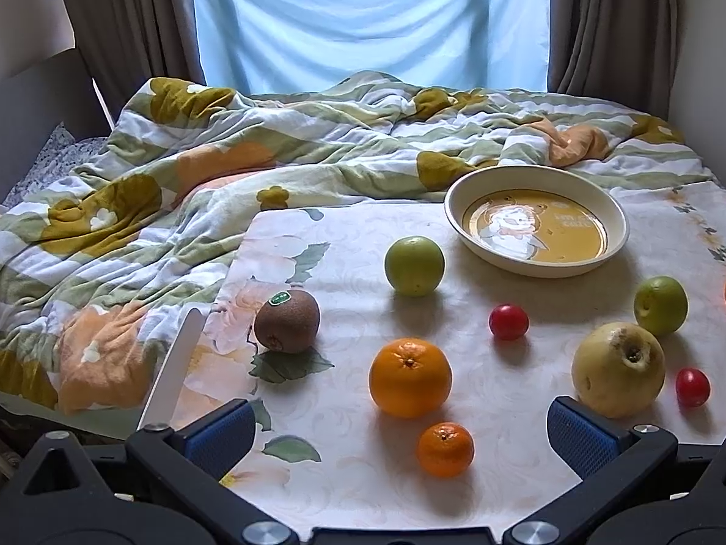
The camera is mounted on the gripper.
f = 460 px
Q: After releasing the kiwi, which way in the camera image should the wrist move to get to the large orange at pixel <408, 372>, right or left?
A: Right.
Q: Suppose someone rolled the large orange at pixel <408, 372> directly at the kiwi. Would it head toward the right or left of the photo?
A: Left.
